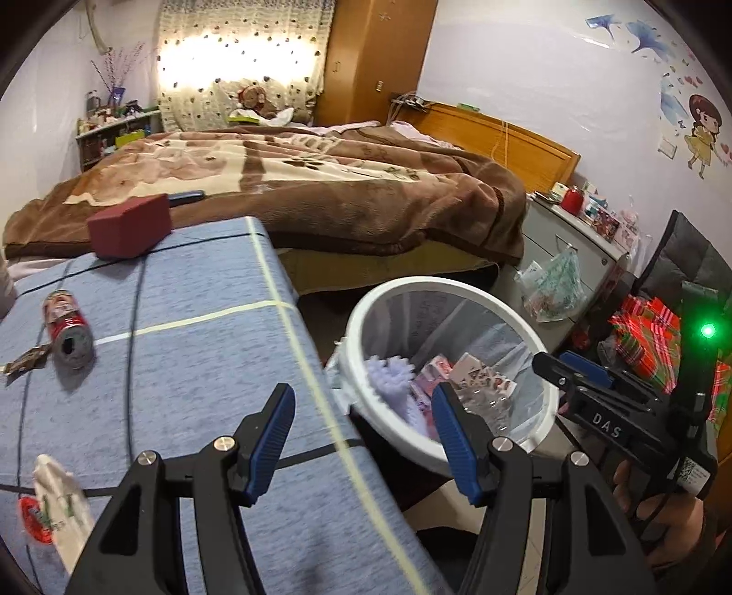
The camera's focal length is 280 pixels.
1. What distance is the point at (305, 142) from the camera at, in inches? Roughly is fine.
About 42 inches from the camera.
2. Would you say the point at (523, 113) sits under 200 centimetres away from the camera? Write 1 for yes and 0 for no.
1
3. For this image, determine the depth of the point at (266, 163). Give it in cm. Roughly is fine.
Roughly 77 centimetres from the viewpoint.
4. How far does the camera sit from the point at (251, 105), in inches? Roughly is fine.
It's about 68 inches away.
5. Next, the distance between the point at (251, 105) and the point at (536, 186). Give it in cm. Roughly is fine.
Around 219 centimetres.
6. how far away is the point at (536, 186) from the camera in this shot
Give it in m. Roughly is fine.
The point at (536, 186) sits about 1.04 metres away.
